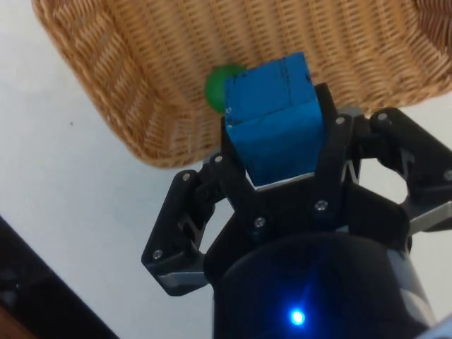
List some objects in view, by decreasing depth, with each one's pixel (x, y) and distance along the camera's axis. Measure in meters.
- wicker basket: [145, 65], 0.389 m
- green ball: [215, 84], 0.370 m

